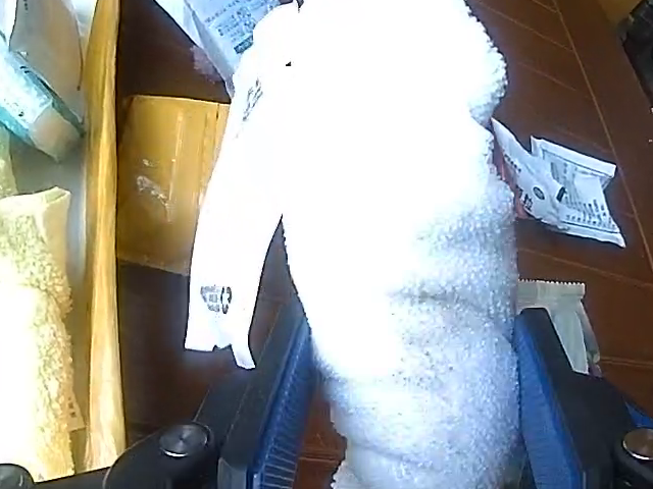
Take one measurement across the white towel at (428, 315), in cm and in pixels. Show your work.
Real size ≈ 3.8 cm
Endpoints: (310, 323), (513, 311)
Apparent size = √((513 - 310)² + (323 - 311)²) = 203 px
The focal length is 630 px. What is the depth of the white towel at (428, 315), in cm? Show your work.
Distance from the camera = focal length · real size / apparent size = 630 · 3.8 / 203 = 11.8 cm
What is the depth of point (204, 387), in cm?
21.1
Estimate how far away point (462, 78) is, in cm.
11.8
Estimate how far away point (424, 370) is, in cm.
10.3
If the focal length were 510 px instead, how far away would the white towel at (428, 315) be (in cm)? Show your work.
Distance from the camera = focal length · real size / apparent size = 510 · 3.8 / 203 = 9.5 cm
